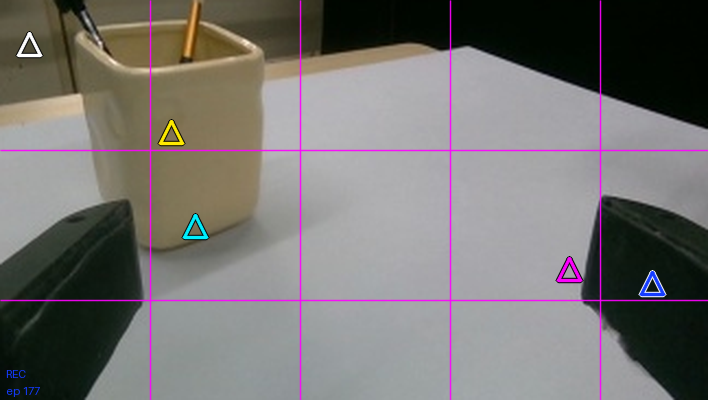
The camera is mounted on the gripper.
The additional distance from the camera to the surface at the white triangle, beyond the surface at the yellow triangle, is 98 centimeters.
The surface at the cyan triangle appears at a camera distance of 26 centimeters.
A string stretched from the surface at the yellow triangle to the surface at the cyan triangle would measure 6 centimeters.
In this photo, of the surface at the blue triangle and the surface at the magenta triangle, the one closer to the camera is the surface at the blue triangle.
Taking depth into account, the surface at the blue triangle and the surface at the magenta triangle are 25 centimeters apart.
